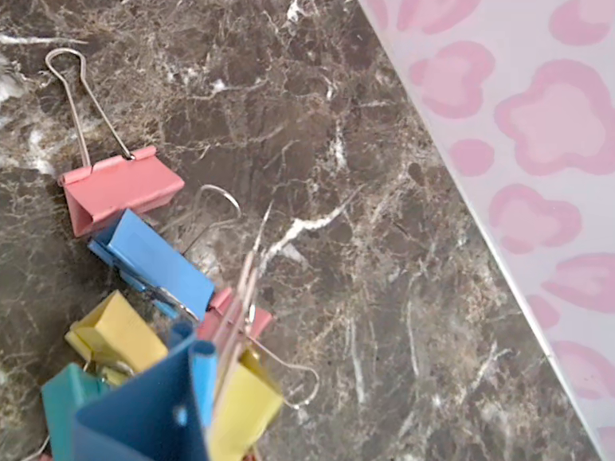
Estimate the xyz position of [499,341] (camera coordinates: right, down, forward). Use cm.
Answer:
(12.3, 7.1, 43.9)

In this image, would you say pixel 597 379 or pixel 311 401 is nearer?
pixel 311 401

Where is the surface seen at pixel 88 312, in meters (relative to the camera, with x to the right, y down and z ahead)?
(-0.089, 0.033, 0.210)

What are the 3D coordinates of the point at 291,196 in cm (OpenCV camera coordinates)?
(-1.1, -1.8, 31.8)

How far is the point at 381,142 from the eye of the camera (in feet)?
1.295

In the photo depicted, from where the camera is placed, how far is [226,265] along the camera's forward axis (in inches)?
10.65

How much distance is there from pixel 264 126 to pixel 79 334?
0.165m

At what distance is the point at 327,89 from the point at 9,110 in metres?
0.217

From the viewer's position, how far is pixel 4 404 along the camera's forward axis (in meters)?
0.177

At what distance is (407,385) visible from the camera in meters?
0.353

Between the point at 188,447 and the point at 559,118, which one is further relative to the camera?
the point at 559,118

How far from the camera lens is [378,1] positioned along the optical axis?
510 mm

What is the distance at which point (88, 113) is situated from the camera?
229mm

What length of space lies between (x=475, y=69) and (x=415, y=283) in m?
0.211

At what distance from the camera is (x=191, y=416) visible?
0.262 ft

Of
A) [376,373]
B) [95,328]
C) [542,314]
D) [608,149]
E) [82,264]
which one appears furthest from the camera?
[542,314]

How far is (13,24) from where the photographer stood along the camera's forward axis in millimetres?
208

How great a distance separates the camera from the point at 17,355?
18.4 cm

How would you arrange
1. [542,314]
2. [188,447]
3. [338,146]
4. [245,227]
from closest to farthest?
[188,447]
[245,227]
[338,146]
[542,314]

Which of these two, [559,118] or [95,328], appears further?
[559,118]

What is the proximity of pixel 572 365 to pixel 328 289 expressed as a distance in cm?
35.5

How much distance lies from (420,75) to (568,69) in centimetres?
10.5

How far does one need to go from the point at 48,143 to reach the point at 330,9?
9.62 inches
